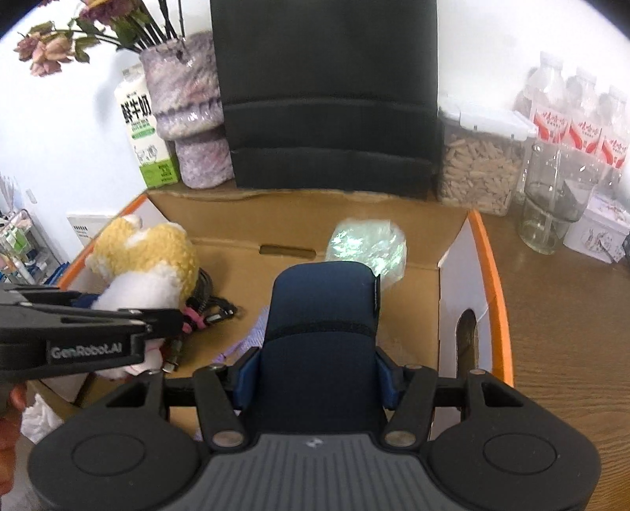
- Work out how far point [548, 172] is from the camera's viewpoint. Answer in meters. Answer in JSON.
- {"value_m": 0.24}
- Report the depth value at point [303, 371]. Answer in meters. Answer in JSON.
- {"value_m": 0.11}
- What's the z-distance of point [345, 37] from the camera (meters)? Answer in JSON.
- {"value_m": 0.21}
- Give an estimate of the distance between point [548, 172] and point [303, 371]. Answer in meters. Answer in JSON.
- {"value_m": 0.34}
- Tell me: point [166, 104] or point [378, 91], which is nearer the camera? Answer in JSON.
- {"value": "point [378, 91]"}
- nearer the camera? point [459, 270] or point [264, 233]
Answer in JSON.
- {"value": "point [459, 270]"}
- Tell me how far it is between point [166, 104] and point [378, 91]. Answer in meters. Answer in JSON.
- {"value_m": 0.27}
